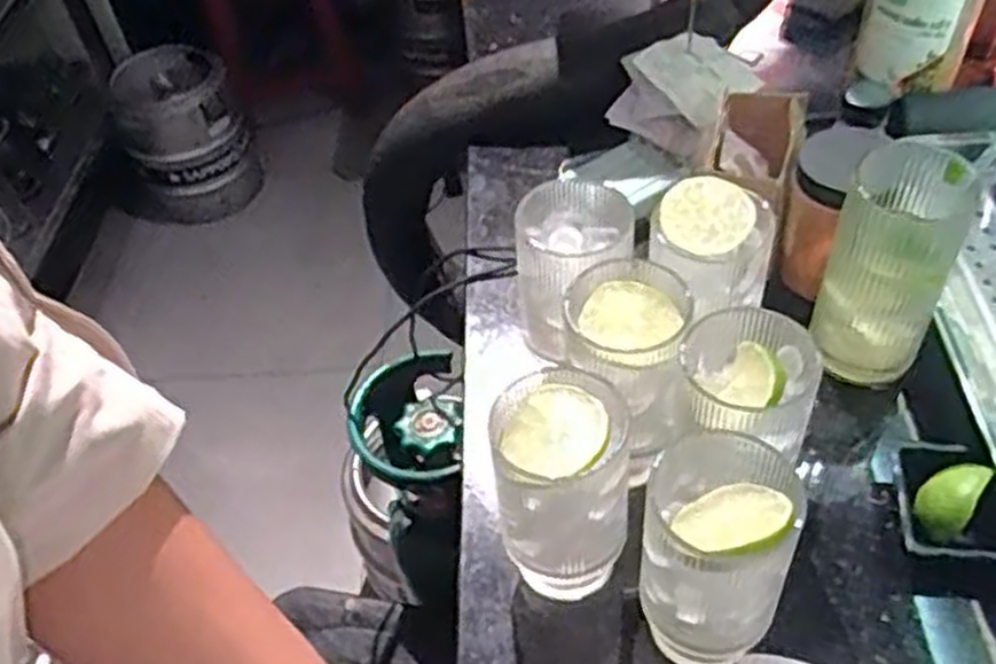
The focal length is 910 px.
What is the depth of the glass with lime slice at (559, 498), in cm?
48.1
